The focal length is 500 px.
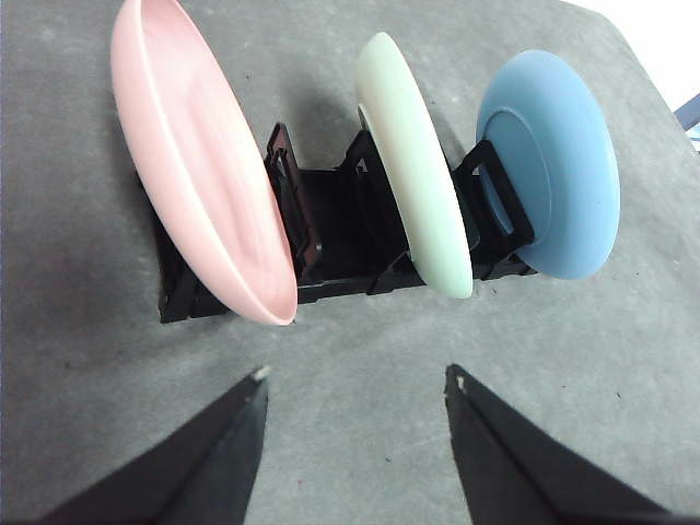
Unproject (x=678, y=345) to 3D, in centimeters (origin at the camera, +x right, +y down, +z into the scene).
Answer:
(37.8, 9.7, 58.9)

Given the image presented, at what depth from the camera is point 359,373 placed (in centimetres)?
37.6

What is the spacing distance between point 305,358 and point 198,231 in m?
0.174

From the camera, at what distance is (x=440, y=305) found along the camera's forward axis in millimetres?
445

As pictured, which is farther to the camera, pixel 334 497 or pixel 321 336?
pixel 321 336

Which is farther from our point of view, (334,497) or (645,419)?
(645,419)

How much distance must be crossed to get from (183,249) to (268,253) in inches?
4.50

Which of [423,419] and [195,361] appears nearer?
[195,361]

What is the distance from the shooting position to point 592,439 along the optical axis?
1.499 ft

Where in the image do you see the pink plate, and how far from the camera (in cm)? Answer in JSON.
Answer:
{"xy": [202, 163], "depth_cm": 30.9}

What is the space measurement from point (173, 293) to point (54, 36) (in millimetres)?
249

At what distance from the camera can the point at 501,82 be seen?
1.347 ft

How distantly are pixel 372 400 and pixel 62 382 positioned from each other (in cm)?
20.1

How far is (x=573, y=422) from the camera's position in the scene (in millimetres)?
456

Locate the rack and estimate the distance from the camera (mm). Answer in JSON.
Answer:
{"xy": [338, 234], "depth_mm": 415}

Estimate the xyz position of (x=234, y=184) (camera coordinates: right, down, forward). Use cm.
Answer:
(-8.3, -5.3, 33.4)

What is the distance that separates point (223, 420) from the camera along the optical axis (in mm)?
94

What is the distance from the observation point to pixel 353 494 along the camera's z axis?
333 mm

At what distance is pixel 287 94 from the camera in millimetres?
478
